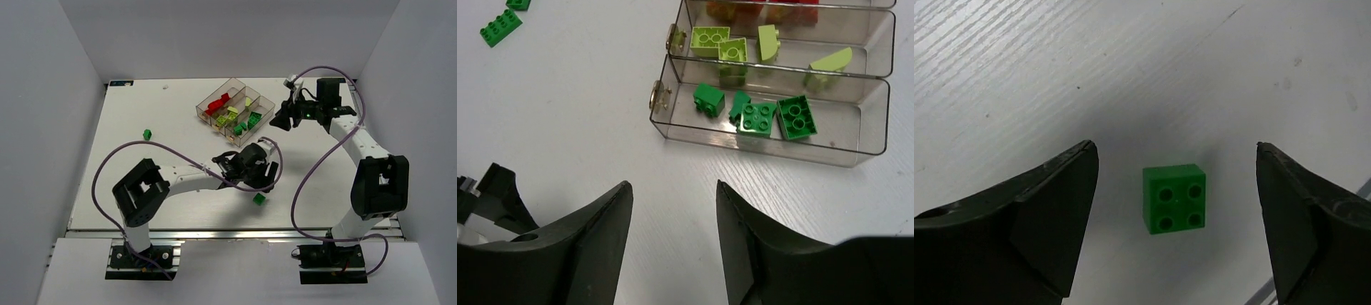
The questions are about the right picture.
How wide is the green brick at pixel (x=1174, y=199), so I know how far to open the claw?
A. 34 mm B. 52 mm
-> A
